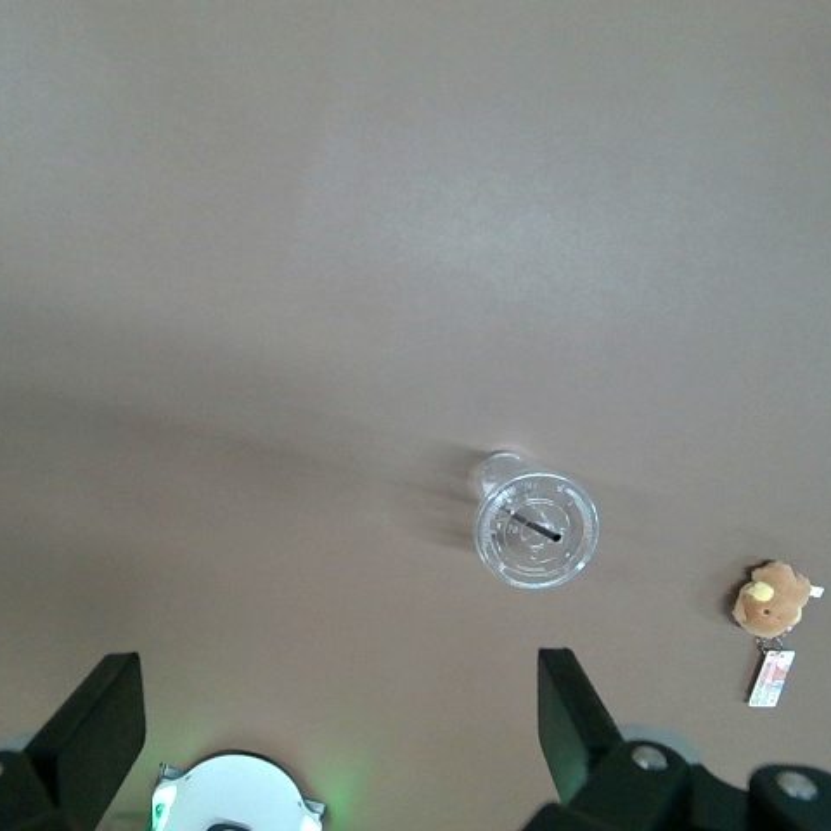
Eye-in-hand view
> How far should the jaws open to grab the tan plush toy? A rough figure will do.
Approx. 61 mm.
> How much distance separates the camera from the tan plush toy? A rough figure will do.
Approx. 663 mm.
